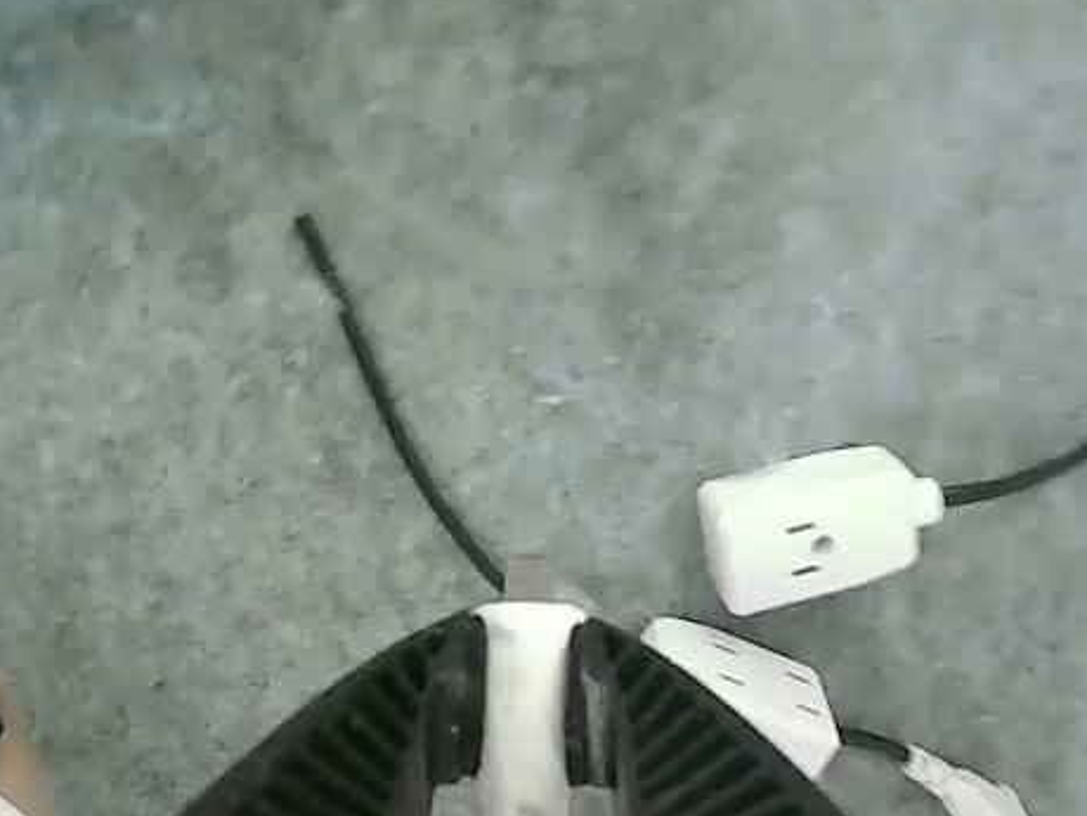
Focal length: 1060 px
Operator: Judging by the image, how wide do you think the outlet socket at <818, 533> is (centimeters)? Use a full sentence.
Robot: The real width of the outlet socket at <818, 533> is roughly 3.5cm.
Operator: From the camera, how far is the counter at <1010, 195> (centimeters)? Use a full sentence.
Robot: In camera coordinates, the counter at <1010, 195> has a depth of 26.0cm.
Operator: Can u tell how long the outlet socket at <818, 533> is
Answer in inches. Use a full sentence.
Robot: The real-world length of the outlet socket at <818, 533> comes to approximately 2.5in.
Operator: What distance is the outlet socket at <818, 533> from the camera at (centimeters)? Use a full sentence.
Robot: Relative to the camera, the outlet socket at <818, 533> sits at a depth of 25.9cm.
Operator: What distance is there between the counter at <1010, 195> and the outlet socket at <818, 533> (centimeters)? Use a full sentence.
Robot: The 3D distance between the counter at <1010, 195> and the outlet socket at <818, 533> comes to 9.4cm.
